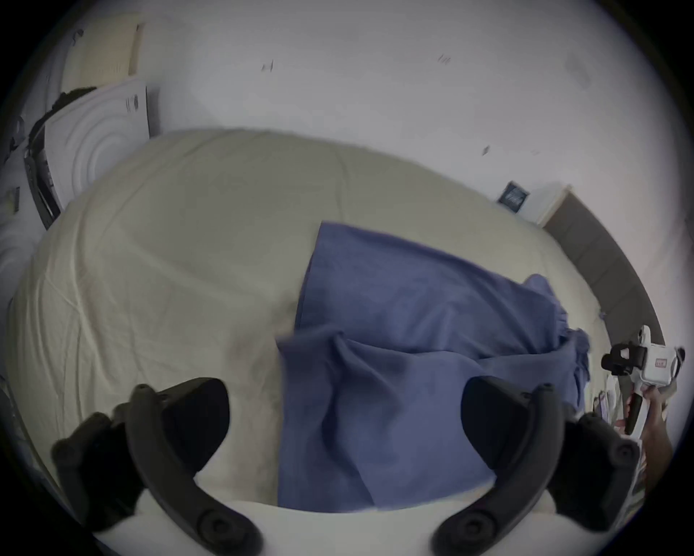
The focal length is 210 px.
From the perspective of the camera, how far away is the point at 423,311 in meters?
0.275

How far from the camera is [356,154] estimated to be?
742mm

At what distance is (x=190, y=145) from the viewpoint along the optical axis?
0.534m

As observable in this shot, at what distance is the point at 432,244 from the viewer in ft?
1.281

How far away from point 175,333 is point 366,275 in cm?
25.4

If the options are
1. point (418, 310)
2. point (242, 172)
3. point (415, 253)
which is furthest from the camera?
point (242, 172)

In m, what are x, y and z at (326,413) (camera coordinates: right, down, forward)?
(-0.019, 0.129, 0.169)

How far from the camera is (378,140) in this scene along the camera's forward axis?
72.3 cm

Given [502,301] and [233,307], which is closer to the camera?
[233,307]

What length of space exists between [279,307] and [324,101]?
0.822 metres

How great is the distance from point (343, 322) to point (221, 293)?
14.9 cm

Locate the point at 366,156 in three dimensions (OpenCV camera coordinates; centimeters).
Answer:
(8.0, -50.2, 74.6)

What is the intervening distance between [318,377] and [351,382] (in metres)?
0.034

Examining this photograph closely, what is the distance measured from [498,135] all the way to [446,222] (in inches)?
26.58

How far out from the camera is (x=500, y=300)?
1.069 feet

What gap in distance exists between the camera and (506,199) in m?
0.843

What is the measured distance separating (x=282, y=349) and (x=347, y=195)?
36.5cm

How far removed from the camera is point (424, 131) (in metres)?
0.672

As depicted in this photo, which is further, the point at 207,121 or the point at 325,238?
the point at 207,121

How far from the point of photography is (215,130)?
2.144ft

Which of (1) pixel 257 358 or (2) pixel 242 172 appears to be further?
(2) pixel 242 172

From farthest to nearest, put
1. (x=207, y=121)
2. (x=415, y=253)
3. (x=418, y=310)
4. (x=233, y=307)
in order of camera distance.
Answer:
(x=207, y=121), (x=415, y=253), (x=418, y=310), (x=233, y=307)

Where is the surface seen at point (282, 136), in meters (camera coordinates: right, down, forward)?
(-0.274, -0.599, 0.703)
